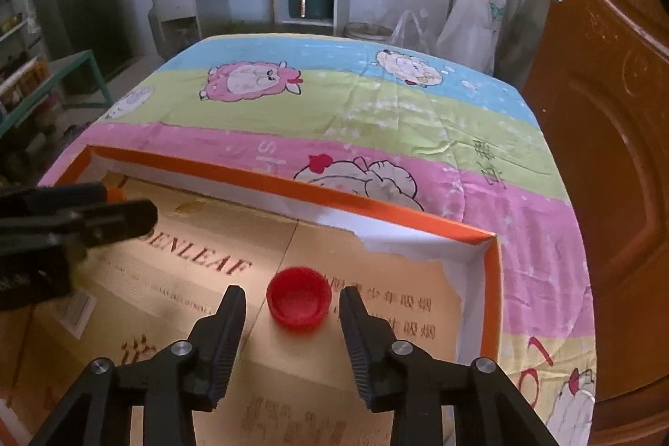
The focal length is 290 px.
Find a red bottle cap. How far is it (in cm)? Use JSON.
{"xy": [298, 304], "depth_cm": 13.6}
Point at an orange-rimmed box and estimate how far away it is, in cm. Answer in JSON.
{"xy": [392, 212], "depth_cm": 13.9}
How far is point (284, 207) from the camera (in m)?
0.166
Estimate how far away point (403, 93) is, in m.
0.266
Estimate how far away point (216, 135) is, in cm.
23.0
